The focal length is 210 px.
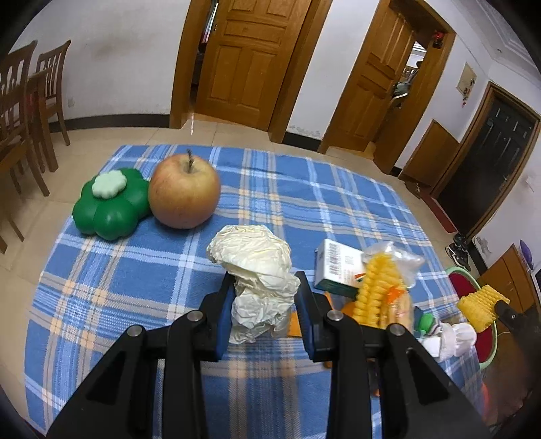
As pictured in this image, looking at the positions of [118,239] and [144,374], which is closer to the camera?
[144,374]

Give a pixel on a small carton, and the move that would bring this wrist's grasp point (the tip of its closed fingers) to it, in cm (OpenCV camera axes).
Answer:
(338, 267), offset (6.5, 0.6, 5.2)

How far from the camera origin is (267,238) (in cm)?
11.2

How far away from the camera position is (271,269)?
0.097 meters

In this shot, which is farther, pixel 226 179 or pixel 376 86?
pixel 376 86

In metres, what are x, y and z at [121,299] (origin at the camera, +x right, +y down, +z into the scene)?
(-0.114, 0.058, 0.124)

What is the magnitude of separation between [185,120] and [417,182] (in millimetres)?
2779

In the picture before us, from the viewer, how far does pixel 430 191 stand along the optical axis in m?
2.226

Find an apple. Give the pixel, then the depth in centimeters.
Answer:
(184, 194), 15.5 centimeters

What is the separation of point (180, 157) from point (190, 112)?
2049 millimetres

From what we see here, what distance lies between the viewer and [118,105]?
3.951ft

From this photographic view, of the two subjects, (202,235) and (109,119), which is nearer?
(202,235)

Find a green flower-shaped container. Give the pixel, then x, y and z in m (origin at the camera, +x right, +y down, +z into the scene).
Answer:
(110,209), at (-0.141, -0.013, 0.147)

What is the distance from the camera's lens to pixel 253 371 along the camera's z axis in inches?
4.69

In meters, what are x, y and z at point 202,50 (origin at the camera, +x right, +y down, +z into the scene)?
(-0.655, -1.732, 1.465)

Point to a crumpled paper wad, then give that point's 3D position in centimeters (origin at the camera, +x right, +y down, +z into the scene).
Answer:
(257, 270), at (-0.5, 2.2, 9.5)

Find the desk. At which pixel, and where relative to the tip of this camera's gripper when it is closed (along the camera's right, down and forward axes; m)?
(304, 188), offset (0.052, -0.083, 0.157)

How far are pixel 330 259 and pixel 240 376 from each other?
127mm

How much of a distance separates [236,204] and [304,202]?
0.090 m

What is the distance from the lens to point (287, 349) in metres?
0.136

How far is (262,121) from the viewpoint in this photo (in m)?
1.775

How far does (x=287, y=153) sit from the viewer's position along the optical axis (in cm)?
163.9
